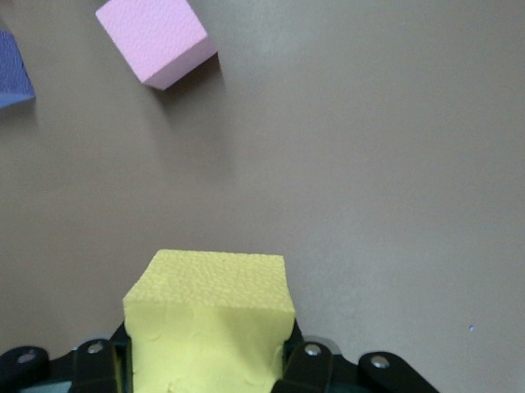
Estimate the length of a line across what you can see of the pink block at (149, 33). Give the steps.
Actual size ≈ 5.9 cm
Opposite edges: (122, 52), (190, 6)
Apparent size = √((190 − 122)² + (52 − 6)²) = 82 px
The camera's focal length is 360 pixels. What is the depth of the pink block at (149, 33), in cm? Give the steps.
Depth = focal length × actual size / apparent size = 360 × 5.9 / 82 = 25.9 cm
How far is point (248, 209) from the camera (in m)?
0.34
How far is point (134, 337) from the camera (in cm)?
12.1
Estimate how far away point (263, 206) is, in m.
0.34
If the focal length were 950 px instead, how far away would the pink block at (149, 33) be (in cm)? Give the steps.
Depth = focal length × actual size / apparent size = 950 × 5.9 / 82 = 68.4 cm
